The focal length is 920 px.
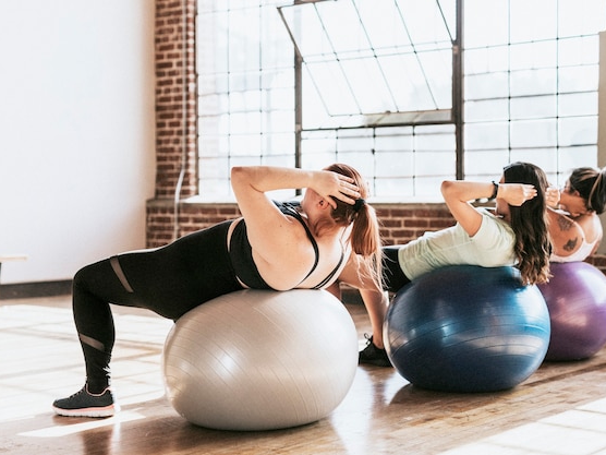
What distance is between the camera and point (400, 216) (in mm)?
6872

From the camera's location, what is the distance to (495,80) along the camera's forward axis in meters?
6.65

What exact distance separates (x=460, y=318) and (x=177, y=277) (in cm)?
112

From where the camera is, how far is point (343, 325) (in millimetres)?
3130

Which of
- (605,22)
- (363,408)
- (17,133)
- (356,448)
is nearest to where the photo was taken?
(356,448)

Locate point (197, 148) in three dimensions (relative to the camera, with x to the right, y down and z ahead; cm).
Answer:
(-95, -71, 834)

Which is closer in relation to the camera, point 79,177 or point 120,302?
point 120,302

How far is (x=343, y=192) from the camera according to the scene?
2.91 metres

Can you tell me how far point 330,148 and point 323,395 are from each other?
463 cm

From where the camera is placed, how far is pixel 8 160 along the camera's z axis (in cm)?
735

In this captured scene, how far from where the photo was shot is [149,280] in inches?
123

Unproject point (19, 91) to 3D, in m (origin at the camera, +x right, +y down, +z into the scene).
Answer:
(-2.27, -1.09, 7.40)

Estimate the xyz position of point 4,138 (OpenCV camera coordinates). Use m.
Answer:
(-2.36, -0.71, 7.31)

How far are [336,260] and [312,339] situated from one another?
302mm

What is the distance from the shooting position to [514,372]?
364 cm

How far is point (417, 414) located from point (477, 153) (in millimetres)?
3708

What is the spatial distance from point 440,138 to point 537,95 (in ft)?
2.61

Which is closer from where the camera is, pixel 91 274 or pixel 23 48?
pixel 91 274

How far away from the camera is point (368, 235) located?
119 inches

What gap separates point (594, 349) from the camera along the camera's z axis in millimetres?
4489

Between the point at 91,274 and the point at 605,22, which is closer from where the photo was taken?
the point at 91,274

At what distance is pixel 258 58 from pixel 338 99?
0.98m

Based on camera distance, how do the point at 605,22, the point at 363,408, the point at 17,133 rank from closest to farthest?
1. the point at 363,408
2. the point at 605,22
3. the point at 17,133
